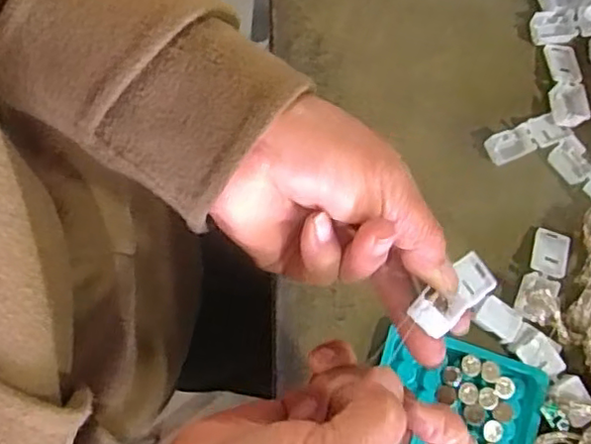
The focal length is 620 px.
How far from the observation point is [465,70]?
38.4cm

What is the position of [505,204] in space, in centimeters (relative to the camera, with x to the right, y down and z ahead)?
(12.4, -1.0, 36.8)

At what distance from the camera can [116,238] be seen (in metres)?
0.37

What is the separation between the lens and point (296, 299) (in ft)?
1.13

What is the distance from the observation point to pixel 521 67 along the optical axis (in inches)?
15.33

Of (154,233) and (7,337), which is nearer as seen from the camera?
(7,337)

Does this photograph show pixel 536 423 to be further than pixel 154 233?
No

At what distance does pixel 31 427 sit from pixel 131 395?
0.19m

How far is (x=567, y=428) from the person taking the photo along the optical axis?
13.12 inches

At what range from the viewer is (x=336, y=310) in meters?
0.34

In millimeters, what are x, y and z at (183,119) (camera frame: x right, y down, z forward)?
(-41, -38, 228)

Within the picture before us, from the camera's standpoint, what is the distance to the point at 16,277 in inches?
7.52

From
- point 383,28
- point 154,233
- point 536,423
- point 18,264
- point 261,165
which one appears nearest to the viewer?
point 18,264

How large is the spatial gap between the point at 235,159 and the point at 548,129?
0.23 metres

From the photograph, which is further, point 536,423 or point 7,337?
point 536,423

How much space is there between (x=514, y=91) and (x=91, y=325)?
0.29 meters

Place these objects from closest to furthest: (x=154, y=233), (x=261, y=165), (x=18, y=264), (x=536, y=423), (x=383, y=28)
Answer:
(x=18, y=264)
(x=261, y=165)
(x=536, y=423)
(x=383, y=28)
(x=154, y=233)

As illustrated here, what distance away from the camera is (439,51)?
0.38 m

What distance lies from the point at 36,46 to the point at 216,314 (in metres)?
0.31

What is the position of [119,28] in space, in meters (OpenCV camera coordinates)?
(-0.064, -0.070, 0.225)

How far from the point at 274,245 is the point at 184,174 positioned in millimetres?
50

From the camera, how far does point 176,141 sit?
230 mm

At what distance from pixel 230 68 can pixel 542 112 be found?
0.23 m
